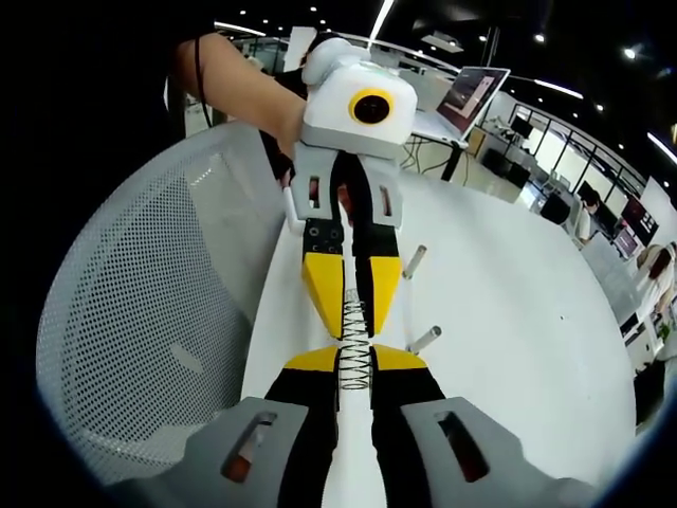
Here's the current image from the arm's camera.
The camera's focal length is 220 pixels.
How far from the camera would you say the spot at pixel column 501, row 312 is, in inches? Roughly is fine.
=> 12 in
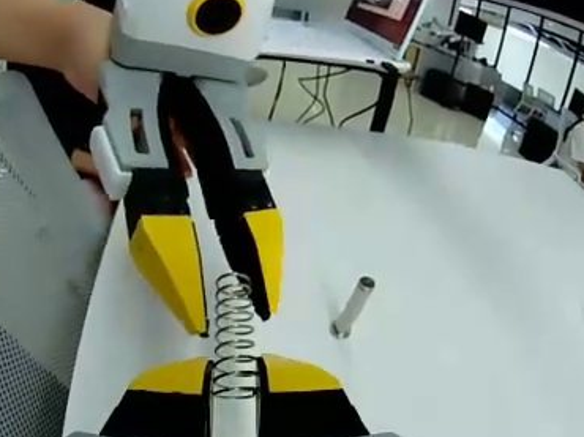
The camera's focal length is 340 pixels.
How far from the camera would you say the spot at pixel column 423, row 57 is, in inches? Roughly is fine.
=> 172 in
